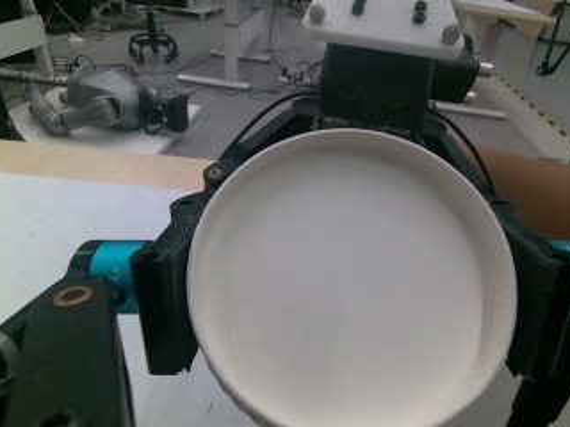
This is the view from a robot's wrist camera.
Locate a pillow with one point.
Not in this picture
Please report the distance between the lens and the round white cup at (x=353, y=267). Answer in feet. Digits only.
0.3
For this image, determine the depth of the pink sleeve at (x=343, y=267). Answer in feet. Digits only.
No pink sleeve in view
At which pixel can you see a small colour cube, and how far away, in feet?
Not in this picture
